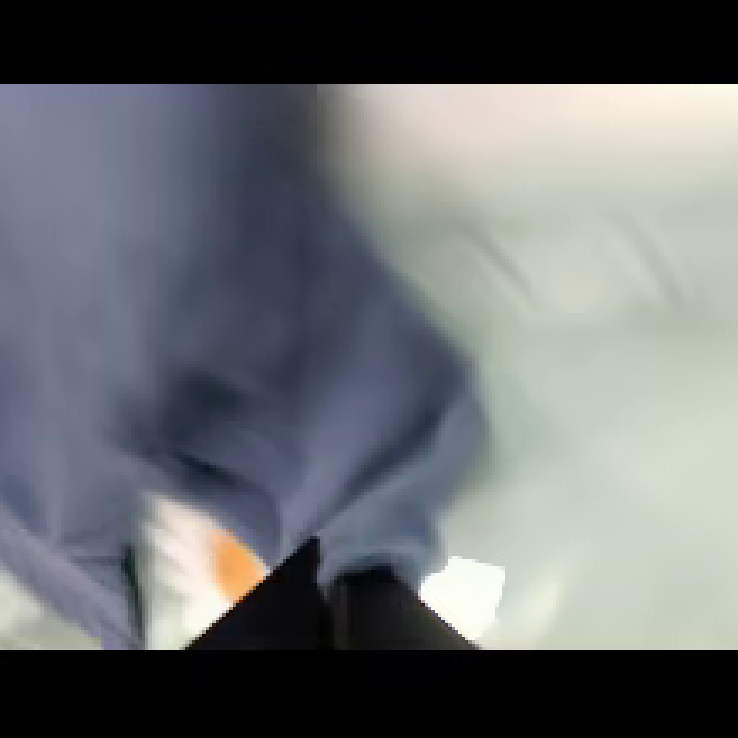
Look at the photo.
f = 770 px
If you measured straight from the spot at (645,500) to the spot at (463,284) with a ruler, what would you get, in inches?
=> 3.1 inches
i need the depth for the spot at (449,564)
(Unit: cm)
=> 26.7 centimeters
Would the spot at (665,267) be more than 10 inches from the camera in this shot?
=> nope
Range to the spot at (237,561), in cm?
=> 34.0 centimeters
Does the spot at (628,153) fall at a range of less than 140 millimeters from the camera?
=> nope
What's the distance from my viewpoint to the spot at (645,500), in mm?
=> 217 millimeters
